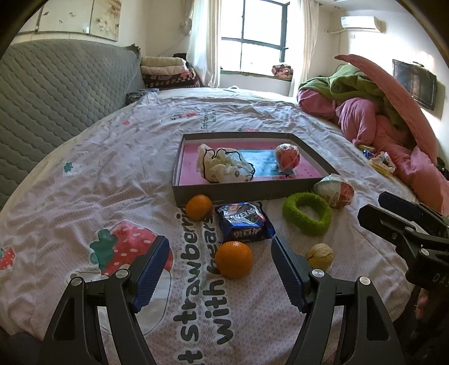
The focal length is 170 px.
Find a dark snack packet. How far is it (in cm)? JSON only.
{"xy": [244, 222], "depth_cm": 19.8}
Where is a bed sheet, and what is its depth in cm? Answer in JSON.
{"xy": [108, 179], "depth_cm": 29.0}
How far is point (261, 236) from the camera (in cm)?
20.2
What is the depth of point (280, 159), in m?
0.32
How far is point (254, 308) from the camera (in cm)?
14.0
